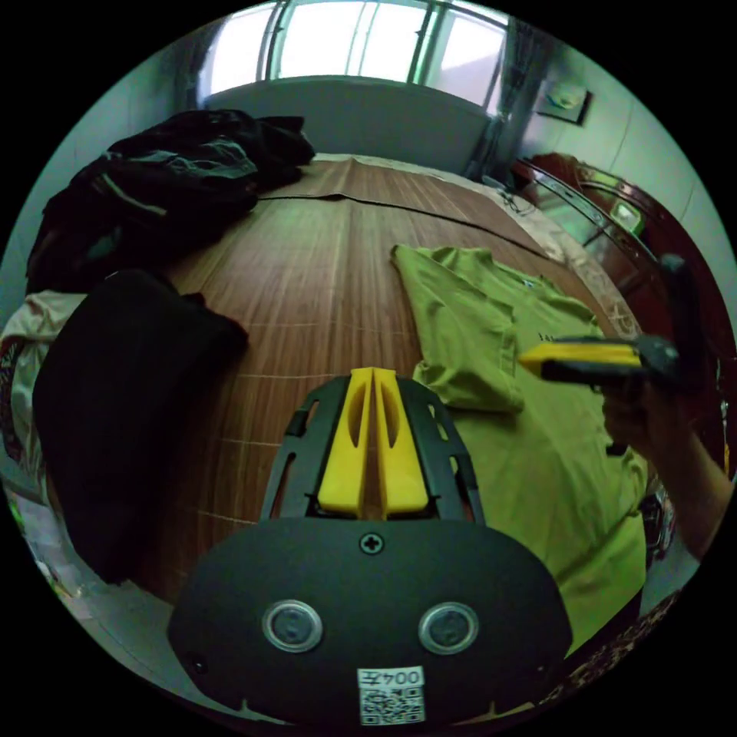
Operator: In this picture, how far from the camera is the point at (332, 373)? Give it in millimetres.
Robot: 272 mm.
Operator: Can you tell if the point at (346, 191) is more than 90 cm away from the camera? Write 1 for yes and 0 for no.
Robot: 0
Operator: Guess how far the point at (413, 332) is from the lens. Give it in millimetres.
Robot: 330 mm.
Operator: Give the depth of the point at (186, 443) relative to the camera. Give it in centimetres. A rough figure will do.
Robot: 20 cm.
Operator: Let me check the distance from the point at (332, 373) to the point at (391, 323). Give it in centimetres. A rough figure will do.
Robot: 13 cm.
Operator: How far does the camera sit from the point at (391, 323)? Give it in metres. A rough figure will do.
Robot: 0.33 m.
